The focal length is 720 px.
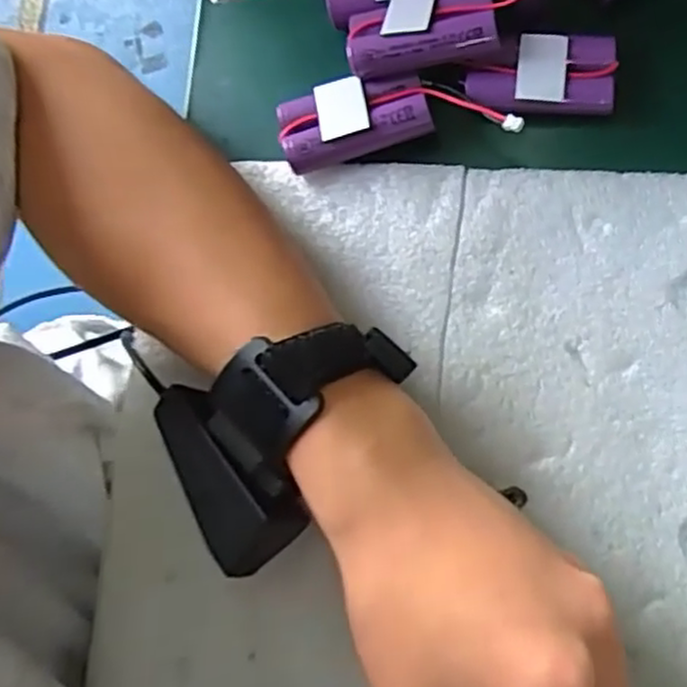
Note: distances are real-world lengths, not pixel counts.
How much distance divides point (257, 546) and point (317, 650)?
0.064 meters

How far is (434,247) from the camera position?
12.00 inches

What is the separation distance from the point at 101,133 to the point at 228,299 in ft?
0.269

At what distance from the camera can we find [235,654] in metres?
0.324

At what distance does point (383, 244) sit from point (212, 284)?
75 millimetres

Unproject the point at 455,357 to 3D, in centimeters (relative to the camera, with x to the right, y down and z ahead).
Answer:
(4.8, 0.4, 30.1)

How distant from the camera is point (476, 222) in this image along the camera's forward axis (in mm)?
301

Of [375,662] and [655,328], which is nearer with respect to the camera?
[375,662]

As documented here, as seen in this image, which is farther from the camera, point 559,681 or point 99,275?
point 99,275

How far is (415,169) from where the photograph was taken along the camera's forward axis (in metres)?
0.311

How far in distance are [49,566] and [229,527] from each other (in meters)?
0.097

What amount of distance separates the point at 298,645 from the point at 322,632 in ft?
0.035

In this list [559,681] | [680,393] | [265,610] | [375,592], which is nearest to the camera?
[559,681]

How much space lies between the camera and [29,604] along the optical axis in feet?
1.041

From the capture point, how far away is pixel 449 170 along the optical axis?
1.007 feet

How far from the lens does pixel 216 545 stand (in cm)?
28.6

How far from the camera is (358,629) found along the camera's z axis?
0.786 ft

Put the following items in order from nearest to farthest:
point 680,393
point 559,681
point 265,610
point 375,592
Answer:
point 559,681
point 375,592
point 680,393
point 265,610

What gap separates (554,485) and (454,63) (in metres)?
0.182

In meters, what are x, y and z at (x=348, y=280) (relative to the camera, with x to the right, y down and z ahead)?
(0.004, -0.029, 0.317)

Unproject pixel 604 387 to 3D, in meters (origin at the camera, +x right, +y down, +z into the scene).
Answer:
(0.108, 0.018, 0.286)

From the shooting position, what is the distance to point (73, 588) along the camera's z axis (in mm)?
350

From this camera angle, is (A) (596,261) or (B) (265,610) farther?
(B) (265,610)
